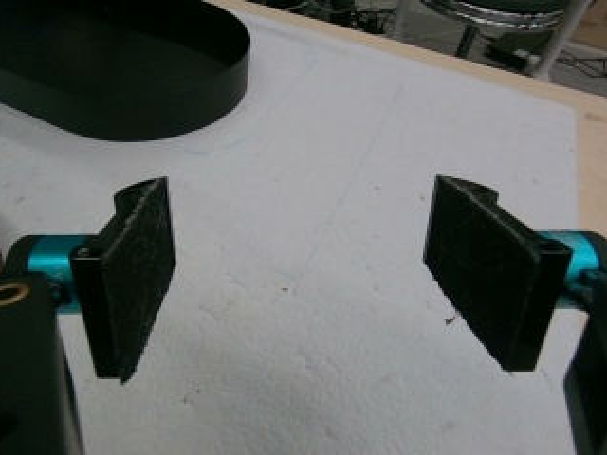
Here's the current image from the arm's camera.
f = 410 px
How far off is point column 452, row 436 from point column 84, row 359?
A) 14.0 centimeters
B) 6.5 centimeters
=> A
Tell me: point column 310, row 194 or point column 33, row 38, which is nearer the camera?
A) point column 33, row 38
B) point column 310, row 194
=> B
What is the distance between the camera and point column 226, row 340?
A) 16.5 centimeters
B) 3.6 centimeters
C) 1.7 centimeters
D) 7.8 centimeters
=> A
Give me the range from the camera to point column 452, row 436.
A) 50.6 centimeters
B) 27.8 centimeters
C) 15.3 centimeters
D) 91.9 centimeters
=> C
